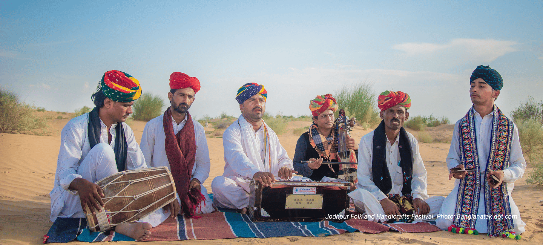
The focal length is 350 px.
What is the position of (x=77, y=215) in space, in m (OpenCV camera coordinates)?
(-1.89, 0.91, 3.38)

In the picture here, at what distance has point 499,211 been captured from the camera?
11.7ft

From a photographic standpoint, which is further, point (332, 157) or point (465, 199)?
point (332, 157)

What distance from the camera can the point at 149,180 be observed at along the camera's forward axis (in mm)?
3326

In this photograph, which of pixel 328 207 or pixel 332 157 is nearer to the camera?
pixel 328 207

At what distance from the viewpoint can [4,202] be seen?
14.8 feet

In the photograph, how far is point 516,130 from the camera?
371cm

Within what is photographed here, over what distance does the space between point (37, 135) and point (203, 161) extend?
1123 cm

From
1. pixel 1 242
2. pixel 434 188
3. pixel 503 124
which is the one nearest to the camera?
pixel 1 242

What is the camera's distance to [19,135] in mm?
10836

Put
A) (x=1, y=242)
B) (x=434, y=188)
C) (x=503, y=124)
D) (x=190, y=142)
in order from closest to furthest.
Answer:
1. (x=1, y=242)
2. (x=503, y=124)
3. (x=190, y=142)
4. (x=434, y=188)

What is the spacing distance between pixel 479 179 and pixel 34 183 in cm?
671

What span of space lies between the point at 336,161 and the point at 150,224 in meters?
2.58

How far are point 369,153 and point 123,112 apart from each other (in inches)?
110

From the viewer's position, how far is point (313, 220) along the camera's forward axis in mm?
3828

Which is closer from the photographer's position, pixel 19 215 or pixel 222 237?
pixel 222 237

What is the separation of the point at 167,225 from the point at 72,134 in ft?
4.23

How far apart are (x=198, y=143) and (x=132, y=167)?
965mm

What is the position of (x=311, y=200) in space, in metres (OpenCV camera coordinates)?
(0.43, 0.85, 3.79)

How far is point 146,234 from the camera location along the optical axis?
314cm

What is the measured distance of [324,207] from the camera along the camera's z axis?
12.5 feet

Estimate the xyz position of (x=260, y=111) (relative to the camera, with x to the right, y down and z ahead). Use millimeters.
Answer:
(-141, -146, 4562)

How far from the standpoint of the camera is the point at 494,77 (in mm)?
3662
